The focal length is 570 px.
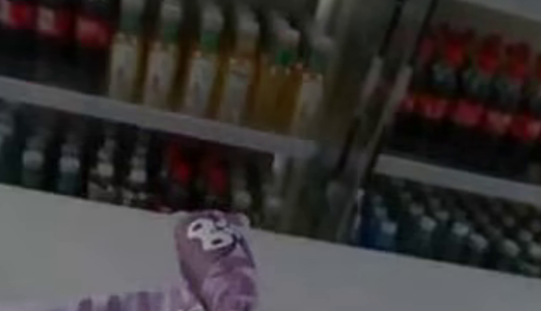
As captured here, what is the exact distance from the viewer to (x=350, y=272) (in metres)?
0.61

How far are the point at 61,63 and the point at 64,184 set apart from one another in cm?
23.9

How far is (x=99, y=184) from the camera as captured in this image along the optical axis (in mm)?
1111

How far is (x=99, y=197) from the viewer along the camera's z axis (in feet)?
3.65

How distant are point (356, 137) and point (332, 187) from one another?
0.11m

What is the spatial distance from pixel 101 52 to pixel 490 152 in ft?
2.68

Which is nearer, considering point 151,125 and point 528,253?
point 151,125

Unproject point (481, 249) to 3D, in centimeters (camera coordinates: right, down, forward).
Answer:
(45.5, 20.8, 130.2)

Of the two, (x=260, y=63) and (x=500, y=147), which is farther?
(x=500, y=147)

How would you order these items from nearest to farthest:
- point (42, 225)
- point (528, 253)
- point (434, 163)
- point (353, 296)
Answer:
point (42, 225) → point (353, 296) → point (434, 163) → point (528, 253)

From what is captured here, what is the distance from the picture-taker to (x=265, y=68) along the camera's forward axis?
1.10 m

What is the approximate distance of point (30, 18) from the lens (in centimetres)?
97.2

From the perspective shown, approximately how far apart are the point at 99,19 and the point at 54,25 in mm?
80

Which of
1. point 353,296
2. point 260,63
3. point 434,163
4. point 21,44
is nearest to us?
point 353,296

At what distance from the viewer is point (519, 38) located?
1526 millimetres

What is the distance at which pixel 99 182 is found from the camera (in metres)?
1.11

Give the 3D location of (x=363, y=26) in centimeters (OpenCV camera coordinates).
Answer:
(16.0, -22.7, 104.9)

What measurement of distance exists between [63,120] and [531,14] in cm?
97.3

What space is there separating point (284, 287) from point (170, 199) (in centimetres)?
63.4

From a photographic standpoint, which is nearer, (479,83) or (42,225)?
(42,225)

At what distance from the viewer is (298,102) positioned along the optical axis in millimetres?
1122

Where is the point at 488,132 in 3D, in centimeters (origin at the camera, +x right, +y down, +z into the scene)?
(43.5, -4.6, 122.1)

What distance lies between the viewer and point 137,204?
1127 mm
